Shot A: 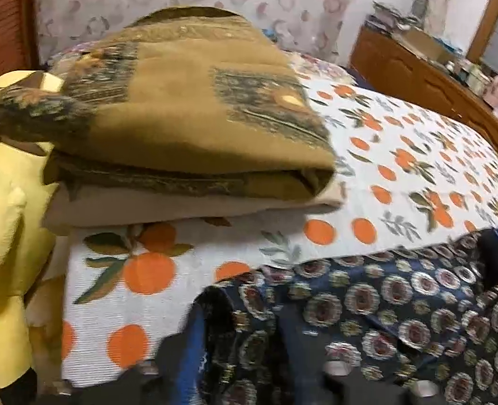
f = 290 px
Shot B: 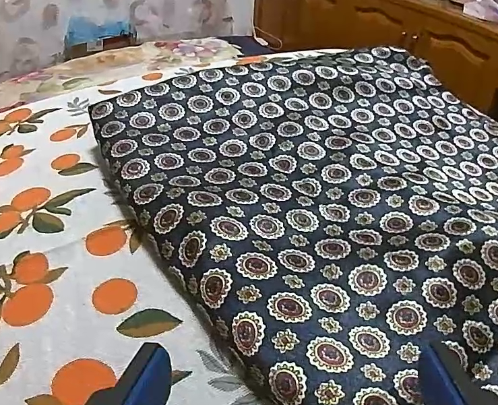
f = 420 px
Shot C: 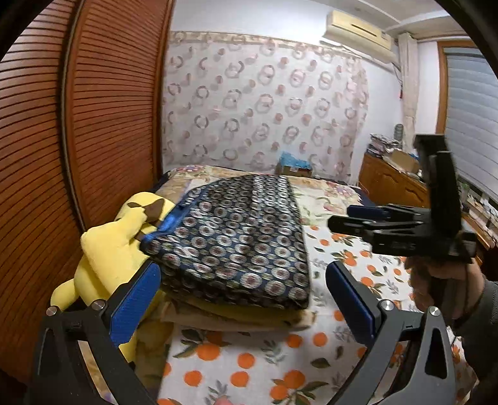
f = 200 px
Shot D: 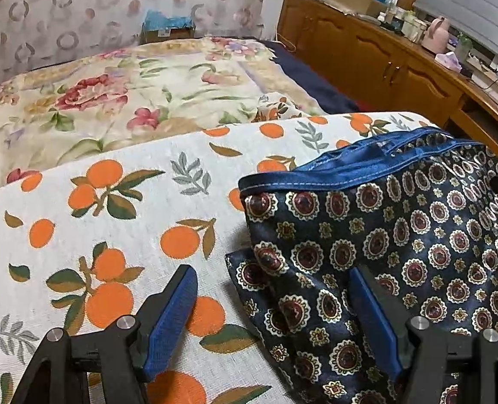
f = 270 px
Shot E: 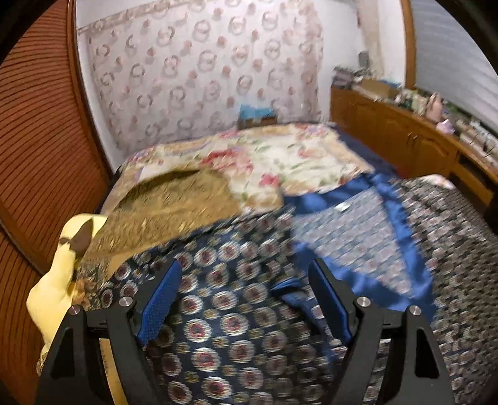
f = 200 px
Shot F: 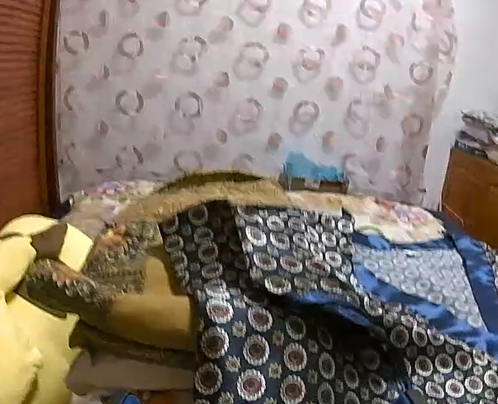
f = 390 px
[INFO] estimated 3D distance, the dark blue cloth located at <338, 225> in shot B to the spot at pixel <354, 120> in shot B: 10.8cm
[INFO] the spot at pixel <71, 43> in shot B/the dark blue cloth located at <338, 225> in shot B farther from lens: The spot at pixel <71, 43> in shot B
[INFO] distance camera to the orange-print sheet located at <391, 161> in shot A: 24.2cm
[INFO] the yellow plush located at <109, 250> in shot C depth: 30.3cm
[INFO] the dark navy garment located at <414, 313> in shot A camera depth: 11.9cm
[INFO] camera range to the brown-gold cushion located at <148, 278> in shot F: 26.4cm
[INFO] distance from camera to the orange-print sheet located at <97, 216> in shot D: 13.6cm
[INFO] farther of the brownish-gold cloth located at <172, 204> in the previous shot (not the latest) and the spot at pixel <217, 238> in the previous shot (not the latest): The brownish-gold cloth located at <172, 204> in the previous shot (not the latest)
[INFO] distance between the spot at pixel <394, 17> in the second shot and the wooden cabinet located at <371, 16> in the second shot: 11.6cm
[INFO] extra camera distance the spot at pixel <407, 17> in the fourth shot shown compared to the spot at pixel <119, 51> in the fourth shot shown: 20.4cm
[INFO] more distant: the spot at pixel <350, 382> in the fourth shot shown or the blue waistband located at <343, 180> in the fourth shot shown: The blue waistband located at <343, 180> in the fourth shot shown
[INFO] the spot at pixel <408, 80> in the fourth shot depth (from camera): 100.1cm
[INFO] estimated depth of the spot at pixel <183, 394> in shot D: 8.9cm
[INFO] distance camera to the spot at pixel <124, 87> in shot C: 59.7cm
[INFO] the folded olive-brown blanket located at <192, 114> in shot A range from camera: 12.9cm
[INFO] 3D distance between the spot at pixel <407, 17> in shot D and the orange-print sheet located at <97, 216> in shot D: 177.6cm
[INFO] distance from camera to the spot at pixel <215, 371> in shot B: 14.4cm
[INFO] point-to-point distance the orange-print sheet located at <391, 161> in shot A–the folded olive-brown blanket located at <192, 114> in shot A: 19.2cm
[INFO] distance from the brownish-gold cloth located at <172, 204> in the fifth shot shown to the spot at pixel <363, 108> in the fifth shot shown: 183.3cm
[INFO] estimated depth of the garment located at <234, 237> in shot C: 22.1cm
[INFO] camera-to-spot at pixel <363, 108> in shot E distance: 140.2cm
